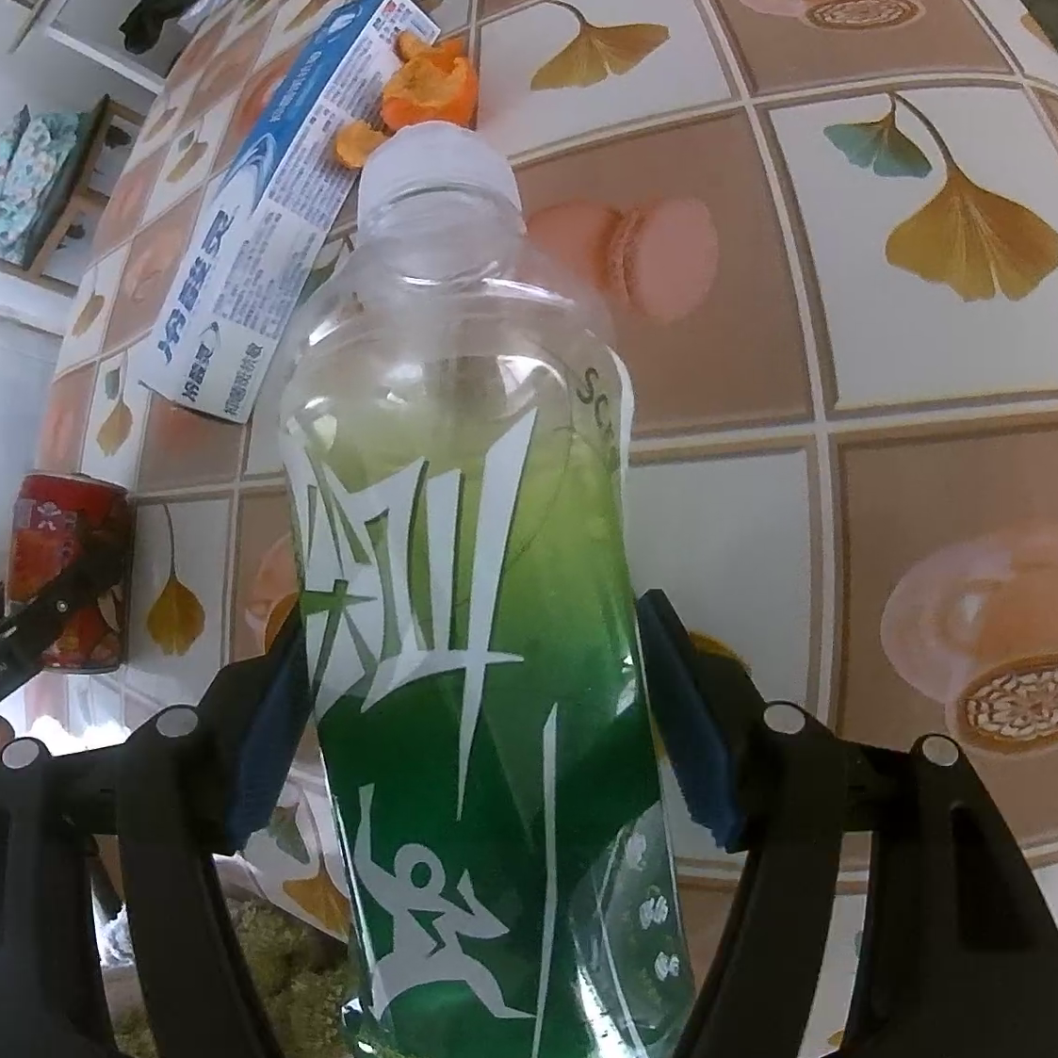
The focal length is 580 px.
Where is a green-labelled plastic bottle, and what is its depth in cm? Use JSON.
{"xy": [462, 577], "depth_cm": 9.0}
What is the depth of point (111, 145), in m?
1.131
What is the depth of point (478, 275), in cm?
10.7
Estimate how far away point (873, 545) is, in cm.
9.8
